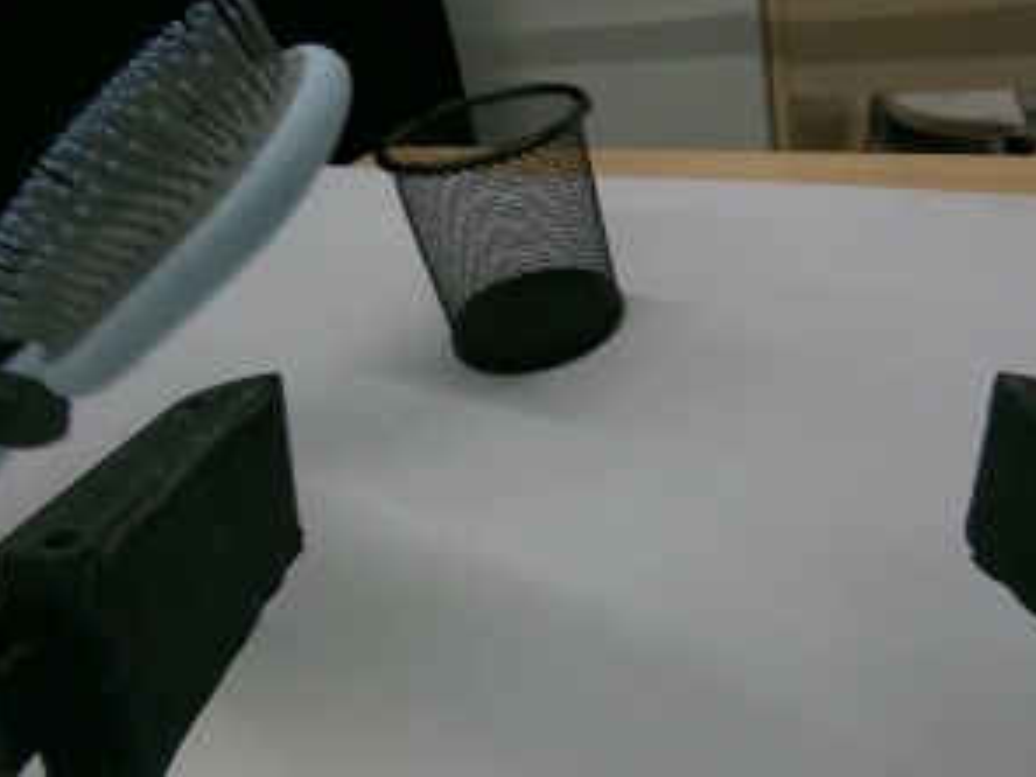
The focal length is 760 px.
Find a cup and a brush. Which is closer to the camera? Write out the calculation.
Cup: pixel (512, 229), depth: about 29.2 cm
Brush: pixel (152, 201), depth: about 17.3 cm
Compare the depths: 17.3 < 29.2
Closer to the camera: brush
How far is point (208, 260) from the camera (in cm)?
16.9
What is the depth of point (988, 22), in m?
1.224
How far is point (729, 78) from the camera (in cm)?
146.8
